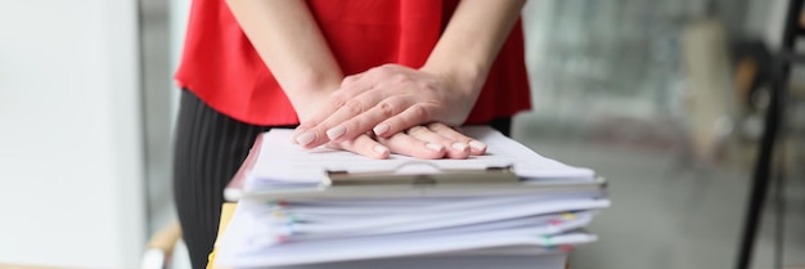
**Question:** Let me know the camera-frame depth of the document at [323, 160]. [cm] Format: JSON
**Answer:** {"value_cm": 73.4}

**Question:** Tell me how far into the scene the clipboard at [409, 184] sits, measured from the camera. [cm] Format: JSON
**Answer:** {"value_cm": 65.3}

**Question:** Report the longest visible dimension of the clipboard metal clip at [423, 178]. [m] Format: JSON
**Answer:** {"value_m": 0.115}

